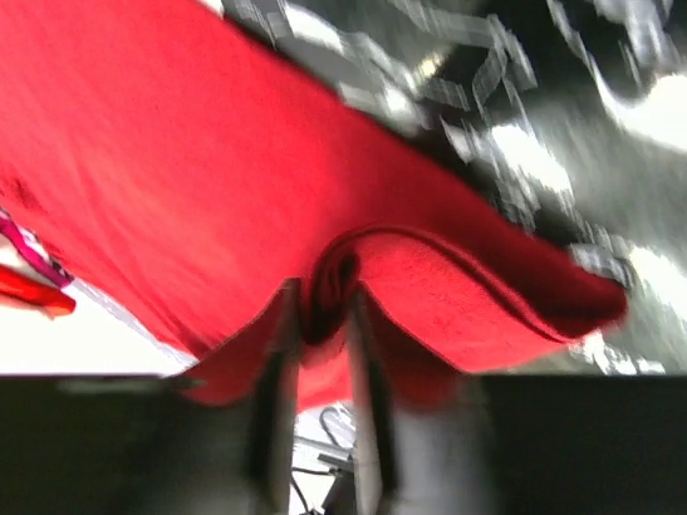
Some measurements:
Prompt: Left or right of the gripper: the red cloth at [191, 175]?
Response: Left

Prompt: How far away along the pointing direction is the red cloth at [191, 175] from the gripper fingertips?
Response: 9.4 cm

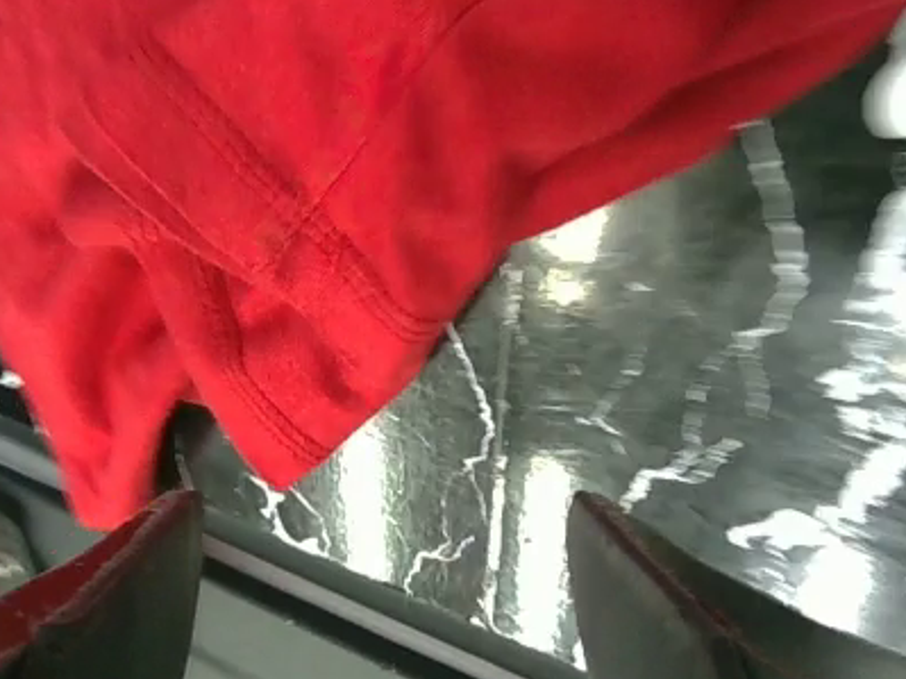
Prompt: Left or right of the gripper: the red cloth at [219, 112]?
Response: Left

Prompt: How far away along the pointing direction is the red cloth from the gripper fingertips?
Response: 8.7 cm

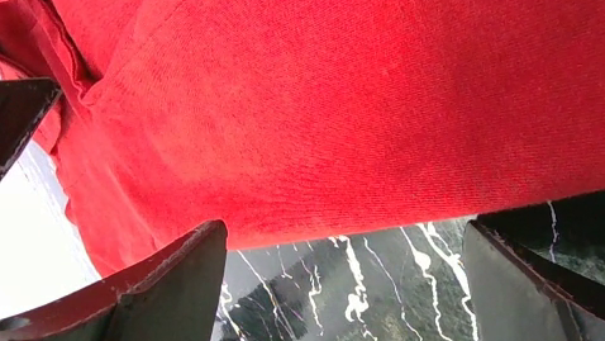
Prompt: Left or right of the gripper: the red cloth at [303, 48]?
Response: Left

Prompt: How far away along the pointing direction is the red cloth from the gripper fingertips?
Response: 5.5 cm

